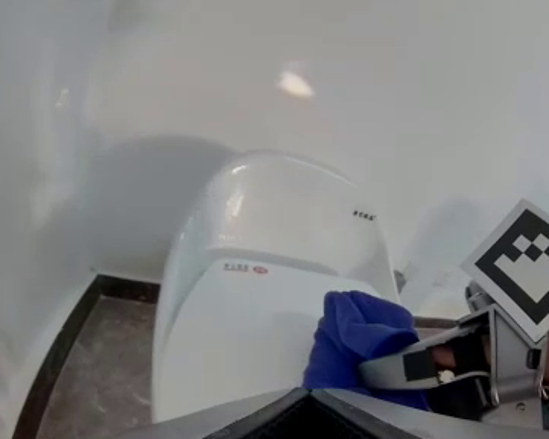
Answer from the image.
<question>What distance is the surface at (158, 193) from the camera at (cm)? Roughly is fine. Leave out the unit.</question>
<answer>68</answer>
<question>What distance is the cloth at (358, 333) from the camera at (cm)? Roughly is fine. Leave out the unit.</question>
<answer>16</answer>
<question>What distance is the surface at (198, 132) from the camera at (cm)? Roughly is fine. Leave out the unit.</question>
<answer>64</answer>
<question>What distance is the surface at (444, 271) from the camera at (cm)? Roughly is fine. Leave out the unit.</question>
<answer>98</answer>
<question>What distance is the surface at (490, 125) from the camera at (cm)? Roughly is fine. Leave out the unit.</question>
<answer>72</answer>
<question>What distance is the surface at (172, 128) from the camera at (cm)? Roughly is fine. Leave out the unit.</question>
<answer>63</answer>
